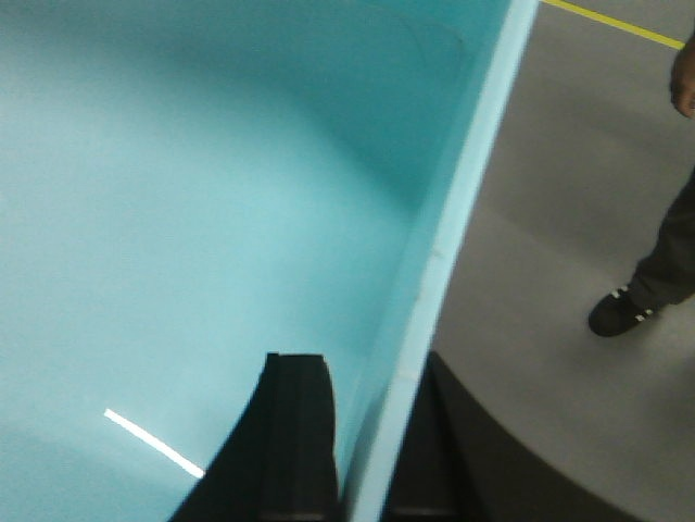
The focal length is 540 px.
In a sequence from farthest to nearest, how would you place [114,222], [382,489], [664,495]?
[664,495] > [114,222] > [382,489]

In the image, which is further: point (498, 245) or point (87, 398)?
point (498, 245)

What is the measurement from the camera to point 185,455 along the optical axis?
203 millimetres

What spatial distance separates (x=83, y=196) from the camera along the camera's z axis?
0.193 m

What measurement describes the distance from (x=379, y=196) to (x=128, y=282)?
97 mm

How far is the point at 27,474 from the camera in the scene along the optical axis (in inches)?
7.46

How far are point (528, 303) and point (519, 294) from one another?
1.24 inches

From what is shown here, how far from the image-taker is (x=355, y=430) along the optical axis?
0.403 ft

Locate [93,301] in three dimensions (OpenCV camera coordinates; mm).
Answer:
(-91, 20, 195)

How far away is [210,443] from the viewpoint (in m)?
0.202

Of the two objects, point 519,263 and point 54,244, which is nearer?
point 54,244

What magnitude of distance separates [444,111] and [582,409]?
123.7cm

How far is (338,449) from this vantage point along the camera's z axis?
0.521ft

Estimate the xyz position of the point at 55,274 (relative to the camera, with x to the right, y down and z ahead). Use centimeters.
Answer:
(-10.5, 1.0, 19.5)

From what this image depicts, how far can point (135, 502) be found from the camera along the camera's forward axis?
197 mm

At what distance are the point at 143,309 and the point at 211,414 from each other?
0.152 ft

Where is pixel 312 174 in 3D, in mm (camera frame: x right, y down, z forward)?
(-13, -26, 199)

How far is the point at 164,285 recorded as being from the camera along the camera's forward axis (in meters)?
0.196

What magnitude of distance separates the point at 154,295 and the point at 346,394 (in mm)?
80

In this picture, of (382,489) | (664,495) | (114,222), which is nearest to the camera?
(382,489)

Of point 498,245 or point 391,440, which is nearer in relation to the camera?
point 391,440

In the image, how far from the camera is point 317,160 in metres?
0.200

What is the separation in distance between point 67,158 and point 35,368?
0.076 metres
